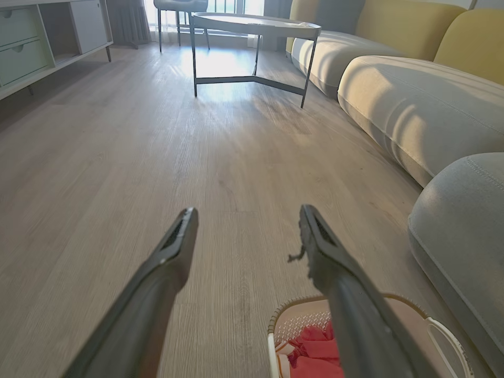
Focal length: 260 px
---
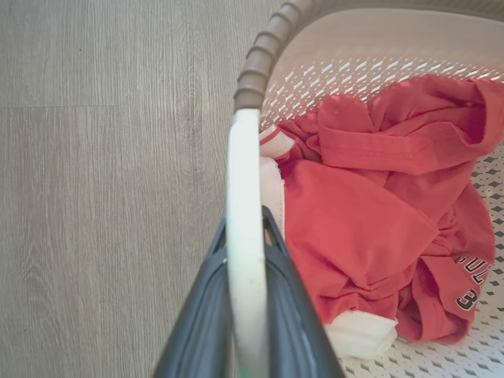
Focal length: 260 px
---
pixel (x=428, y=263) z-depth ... 21.3 centimeters.
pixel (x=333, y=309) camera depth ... 18.4 centimeters.
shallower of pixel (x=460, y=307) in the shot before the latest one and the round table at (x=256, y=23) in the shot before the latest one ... Pixel (x=460, y=307) in the shot before the latest one.
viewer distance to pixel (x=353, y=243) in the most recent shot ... 18.2 centimeters.
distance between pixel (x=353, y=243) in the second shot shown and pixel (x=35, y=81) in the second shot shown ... 44.4 centimeters.
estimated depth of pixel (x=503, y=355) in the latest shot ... 17.3 centimeters.
